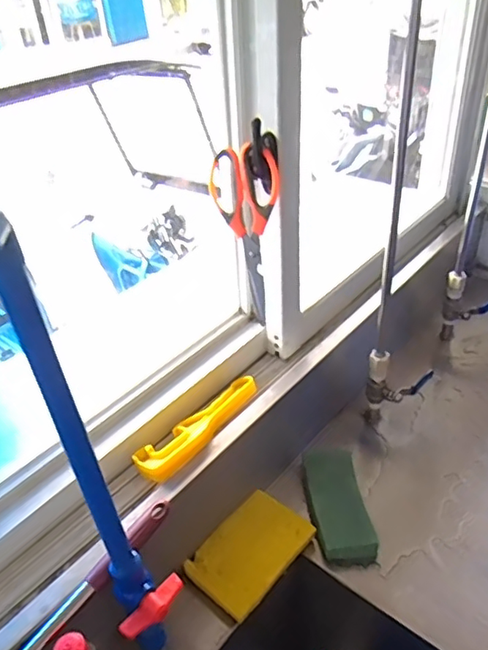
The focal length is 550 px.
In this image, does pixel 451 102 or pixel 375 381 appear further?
pixel 451 102

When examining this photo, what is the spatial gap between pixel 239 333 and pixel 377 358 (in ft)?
0.660

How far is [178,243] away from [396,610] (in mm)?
2452

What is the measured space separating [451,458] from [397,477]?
84 millimetres

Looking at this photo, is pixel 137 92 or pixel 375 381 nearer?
pixel 375 381

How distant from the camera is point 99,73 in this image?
1882 mm

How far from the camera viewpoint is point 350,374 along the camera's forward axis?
2.814 feet

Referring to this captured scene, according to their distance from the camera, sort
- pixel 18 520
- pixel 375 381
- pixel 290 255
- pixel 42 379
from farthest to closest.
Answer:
pixel 375 381 → pixel 290 255 → pixel 18 520 → pixel 42 379

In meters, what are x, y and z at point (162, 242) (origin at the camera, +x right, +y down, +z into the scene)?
(-0.419, -0.427, 2.843)

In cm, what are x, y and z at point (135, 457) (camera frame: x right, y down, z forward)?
(-12.7, 15.5, 64.3)

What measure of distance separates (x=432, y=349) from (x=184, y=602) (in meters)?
0.622

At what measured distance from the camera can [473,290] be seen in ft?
3.966

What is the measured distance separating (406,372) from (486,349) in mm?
154

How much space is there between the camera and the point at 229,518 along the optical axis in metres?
0.715

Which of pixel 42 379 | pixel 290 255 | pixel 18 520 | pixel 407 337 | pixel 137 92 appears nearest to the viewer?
pixel 42 379

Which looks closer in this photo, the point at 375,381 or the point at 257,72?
the point at 257,72

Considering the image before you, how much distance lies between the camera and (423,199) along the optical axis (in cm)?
124.9

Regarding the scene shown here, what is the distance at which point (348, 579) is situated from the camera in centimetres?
66.6

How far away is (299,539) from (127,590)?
24.7 cm

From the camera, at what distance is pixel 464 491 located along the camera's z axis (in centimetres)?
75.3

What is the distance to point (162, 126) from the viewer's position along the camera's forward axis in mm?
2786

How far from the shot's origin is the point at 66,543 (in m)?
0.592

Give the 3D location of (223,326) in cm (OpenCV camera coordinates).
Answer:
(-3.0, 0.2, 79.4)
